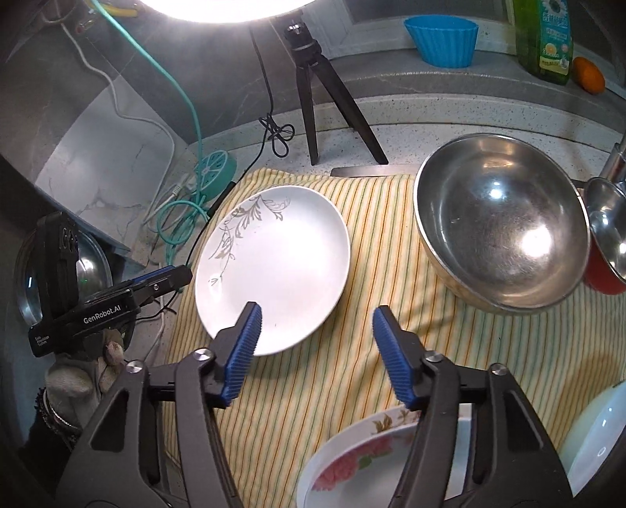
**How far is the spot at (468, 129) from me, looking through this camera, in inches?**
Roughly 10.8 inches

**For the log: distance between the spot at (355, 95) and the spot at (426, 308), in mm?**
Roughly 315 millimeters

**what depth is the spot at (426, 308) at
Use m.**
Roughly 0.176 meters

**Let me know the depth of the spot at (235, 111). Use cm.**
Roughly 39.6 centimeters

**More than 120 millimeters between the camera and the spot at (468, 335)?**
Yes

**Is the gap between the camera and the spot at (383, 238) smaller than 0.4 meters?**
Yes

